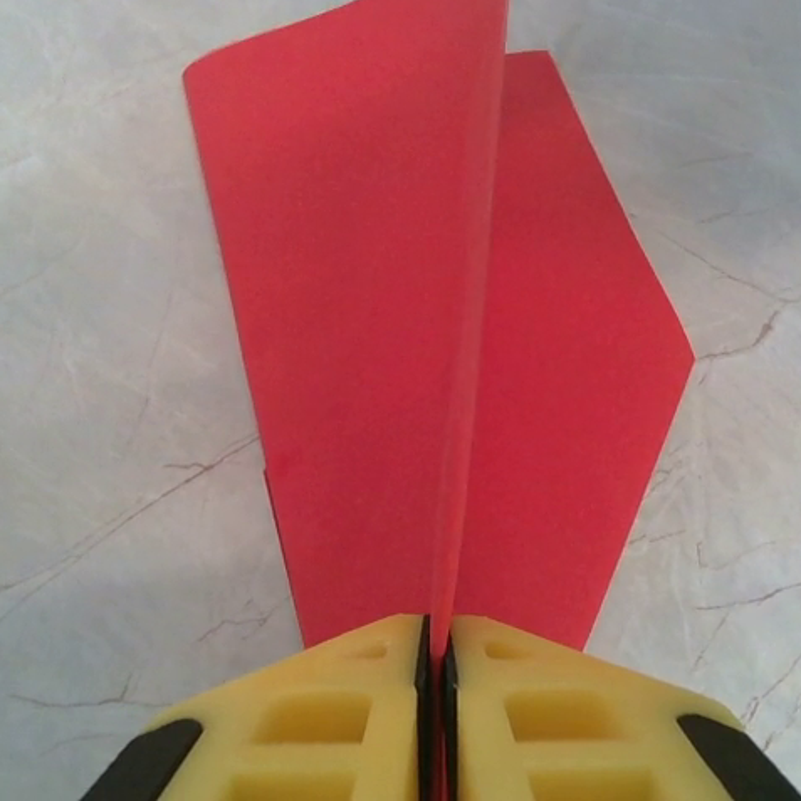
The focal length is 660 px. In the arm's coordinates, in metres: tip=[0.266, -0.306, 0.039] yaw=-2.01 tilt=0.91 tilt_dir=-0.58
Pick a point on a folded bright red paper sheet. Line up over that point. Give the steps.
Folded bright red paper sheet: at (457, 316)
Spot straight below the gripper: (412, 660)
Gap right in the picture ≈ 0.009 m
Gap up in the picture ≈ 0.067 m
Picture right, in the arm's axes = (cos(yaw), sin(yaw)) = (cos(-2.01), sin(-2.01)) = (-0.425, -0.905)
Picture up, in the arm's axes = (-sin(yaw), cos(yaw)) = (0.905, -0.425)
Move = gap right × picture right + gap up × picture up = 0.009 × (-0.425, -0.905) + 0.067 × (0.905, -0.425) = (0.057, -0.037) m
New position = tip + move = (0.266, -0.306) + (0.057, -0.037) = (0.323, -0.343) m
Length of the move = √(0.057² + (-0.037)²) = 0.068 m
Already lined up (within 0.02 m)? 0.068 ≥ 0.02, so no
